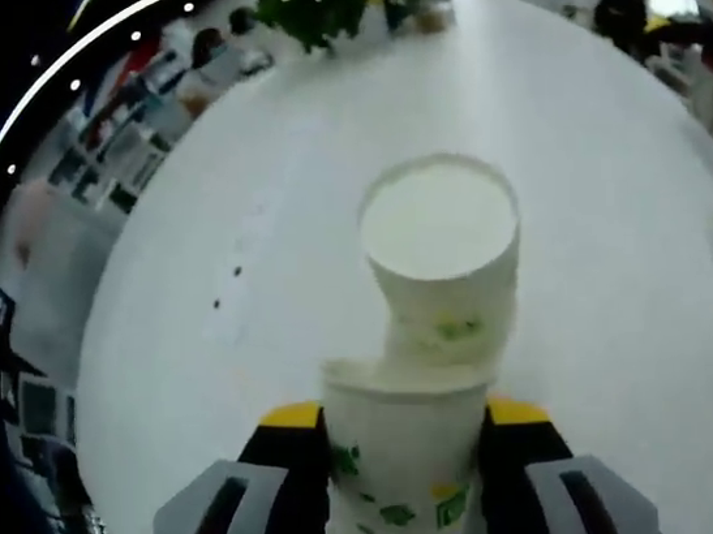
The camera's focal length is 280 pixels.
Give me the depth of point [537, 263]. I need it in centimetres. 14.3
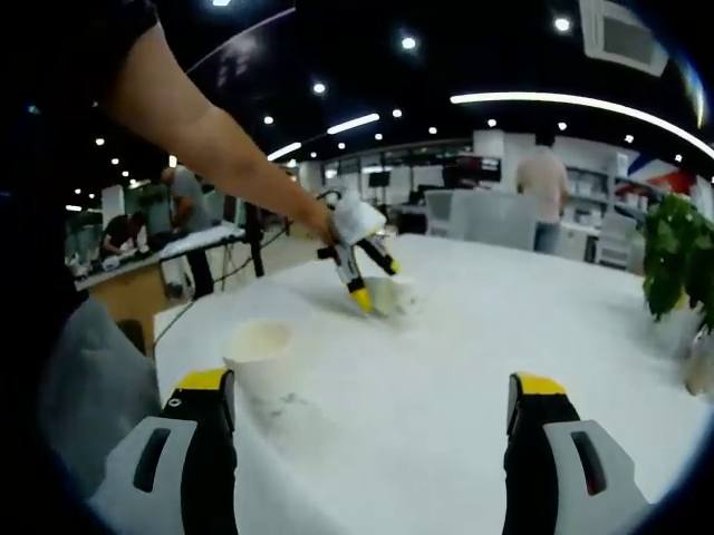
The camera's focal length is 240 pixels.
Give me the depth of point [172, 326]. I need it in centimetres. 38.4
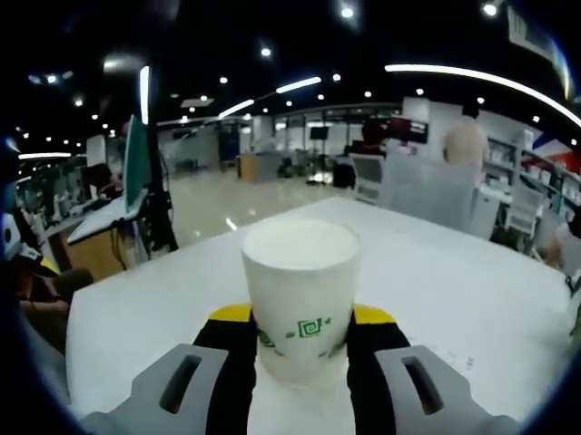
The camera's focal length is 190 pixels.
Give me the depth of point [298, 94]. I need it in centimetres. 500.0
